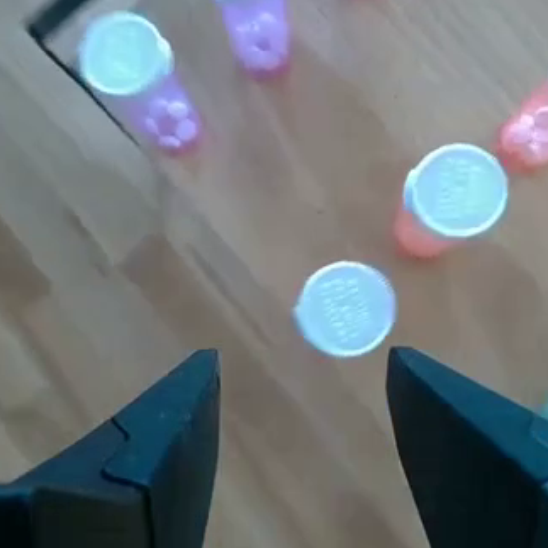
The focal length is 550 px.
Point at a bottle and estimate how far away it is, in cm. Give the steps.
Location: (345, 307)
Edge pixels: (294, 309), (396, 309)
Span in the image = 396 - 294 = 102 px
True span ≈ 2.8 cm
Distance = focal length × true span / span in the image = 550 × 2.8 / 102 = 15.1 cm
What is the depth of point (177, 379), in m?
0.089
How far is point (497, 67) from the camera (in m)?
0.218
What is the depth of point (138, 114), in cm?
22.3
